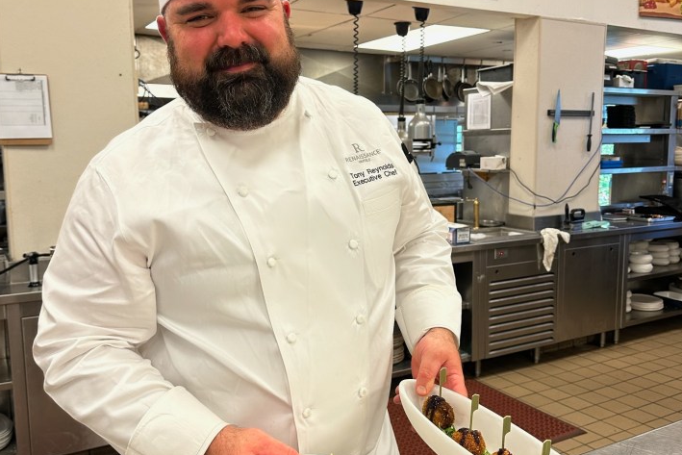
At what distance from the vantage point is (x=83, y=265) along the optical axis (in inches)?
44.2

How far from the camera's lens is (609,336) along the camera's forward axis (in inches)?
198

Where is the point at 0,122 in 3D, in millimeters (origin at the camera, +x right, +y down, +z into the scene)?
(-1570, -483, 2854)

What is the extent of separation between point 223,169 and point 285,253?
0.21 meters

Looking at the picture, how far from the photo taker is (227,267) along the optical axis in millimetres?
1183

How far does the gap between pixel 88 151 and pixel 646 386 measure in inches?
145

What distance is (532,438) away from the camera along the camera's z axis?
1125 mm

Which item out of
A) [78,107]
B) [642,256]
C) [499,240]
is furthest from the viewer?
[642,256]

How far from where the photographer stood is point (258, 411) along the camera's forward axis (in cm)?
123

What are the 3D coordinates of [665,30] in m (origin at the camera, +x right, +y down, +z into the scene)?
(2.72, -1.66, 5.19)

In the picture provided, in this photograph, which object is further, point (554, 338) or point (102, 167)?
point (554, 338)

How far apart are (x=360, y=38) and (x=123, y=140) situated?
5149 mm

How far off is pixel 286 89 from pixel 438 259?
572 mm

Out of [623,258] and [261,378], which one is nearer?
[261,378]

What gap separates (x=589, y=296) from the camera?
15.2 ft

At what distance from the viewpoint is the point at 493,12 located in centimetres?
434

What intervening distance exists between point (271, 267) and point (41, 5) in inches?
92.0

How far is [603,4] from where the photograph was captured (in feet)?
15.7

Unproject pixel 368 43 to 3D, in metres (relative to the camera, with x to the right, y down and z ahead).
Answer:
(0.29, -1.90, 6.40)

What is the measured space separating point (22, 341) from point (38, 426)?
1.32 feet

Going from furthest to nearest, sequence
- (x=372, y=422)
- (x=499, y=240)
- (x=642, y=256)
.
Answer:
(x=642, y=256)
(x=499, y=240)
(x=372, y=422)

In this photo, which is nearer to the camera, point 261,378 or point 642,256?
point 261,378

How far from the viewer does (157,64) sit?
6181 mm
